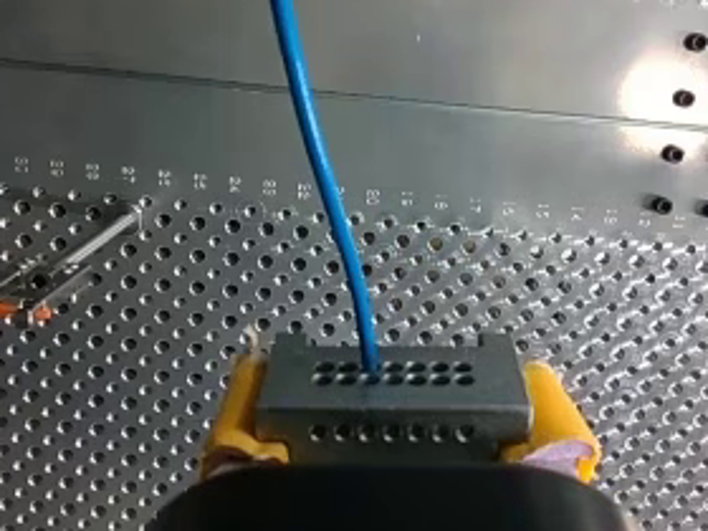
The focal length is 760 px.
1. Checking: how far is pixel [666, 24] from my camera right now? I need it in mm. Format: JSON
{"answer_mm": 408}
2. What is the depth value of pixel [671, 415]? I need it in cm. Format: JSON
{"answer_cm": 48.0}
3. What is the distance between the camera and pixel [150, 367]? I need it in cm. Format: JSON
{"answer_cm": 47.6}
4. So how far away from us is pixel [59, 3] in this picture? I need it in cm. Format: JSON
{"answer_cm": 41.5}
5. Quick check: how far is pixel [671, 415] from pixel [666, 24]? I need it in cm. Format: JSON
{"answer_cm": 24.0}
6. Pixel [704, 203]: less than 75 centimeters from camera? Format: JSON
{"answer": true}
